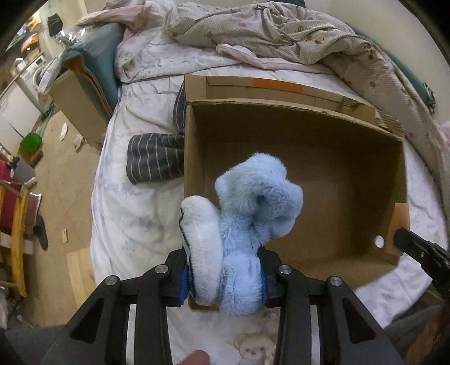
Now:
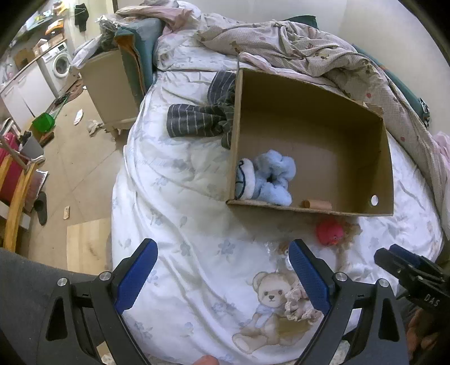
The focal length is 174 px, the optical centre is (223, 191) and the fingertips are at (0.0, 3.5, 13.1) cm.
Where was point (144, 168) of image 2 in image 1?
[113, 228]
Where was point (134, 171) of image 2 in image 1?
[103, 232]
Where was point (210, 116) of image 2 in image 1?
[175, 152]
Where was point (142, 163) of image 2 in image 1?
[109, 220]
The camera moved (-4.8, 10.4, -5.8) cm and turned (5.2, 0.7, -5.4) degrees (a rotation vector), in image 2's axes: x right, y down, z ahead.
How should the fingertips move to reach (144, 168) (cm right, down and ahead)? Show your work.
Same point in image 1: (113, 228)
Lens distortion: too large to triangulate
Depth by eye ≈ 28.5 cm
Right of the camera ≈ -14.0 cm
Down from the camera ≈ -4.0 cm
From the fingertips = (right, down, depth) - fingertips = (-14.0, -4.0, 28.5) - (0.0, 3.5, 13.1) = (-14.0, -7.5, 15.4) cm
Is that point where the fingertips would close? no
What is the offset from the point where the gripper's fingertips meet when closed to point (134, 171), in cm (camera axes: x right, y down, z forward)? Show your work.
Same point in image 1: (103, 232)
Lens distortion: too large to triangulate
Depth by eye ≈ 27.9 cm
Right of the camera ≈ -15.8 cm
Down from the camera ≈ -3.5 cm
From the fingertips = (right, down, depth) - fingertips = (-15.8, -3.5, 27.9) - (0.0, 3.5, 13.1) = (-15.8, -7.0, 14.8) cm
Is that point where the fingertips would close? no
